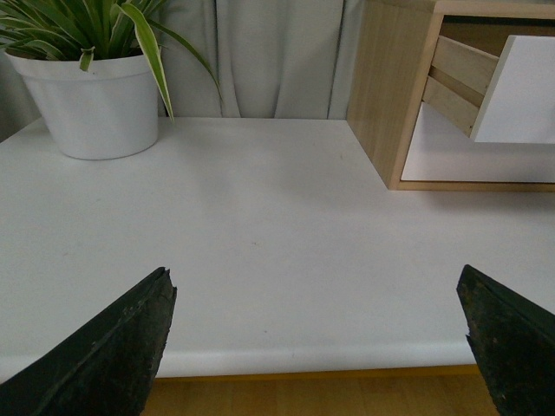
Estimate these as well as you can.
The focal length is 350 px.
Prompt: How far does point (182, 169) lie from the point of view of this shot? In millimetres, please.
Response: About 472 millimeters.

Prompt: Along the viewing direction, how far away is point (96, 159)? In millimetres, please.
Response: About 481 millimeters.

Prompt: From where this photo was taken, how far away is point (424, 329)? In millimetres, please.
Response: About 266 millimeters.

Prompt: What margin of depth does point (196, 290) have over point (300, 360)? In millimetres, please.
Response: About 46 millimeters.

Prompt: How far into the scene is point (395, 40), counting from the camera? In millimetres, please.
Response: About 418 millimeters.

Prompt: I want to know how far point (323, 302) is from the camera. In millimetres, please.
Response: About 287 millimeters.

Prompt: How far from point (424, 329) is point (300, 360)? In millimetres, please.
Response: About 100 millimeters.

